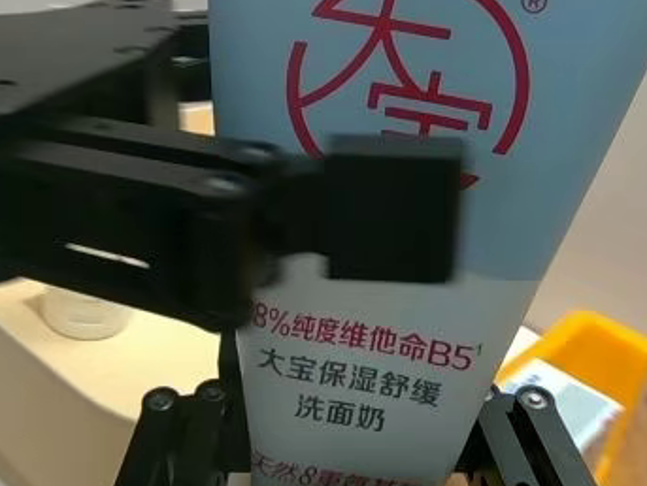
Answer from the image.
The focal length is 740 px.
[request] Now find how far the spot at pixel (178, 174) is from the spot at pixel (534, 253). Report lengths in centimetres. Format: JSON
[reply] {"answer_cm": 5.3}
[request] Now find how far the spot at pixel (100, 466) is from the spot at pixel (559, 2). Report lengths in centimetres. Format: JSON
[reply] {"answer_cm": 23.2}
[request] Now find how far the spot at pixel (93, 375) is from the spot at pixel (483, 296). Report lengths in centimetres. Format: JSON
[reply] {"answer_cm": 30.7}
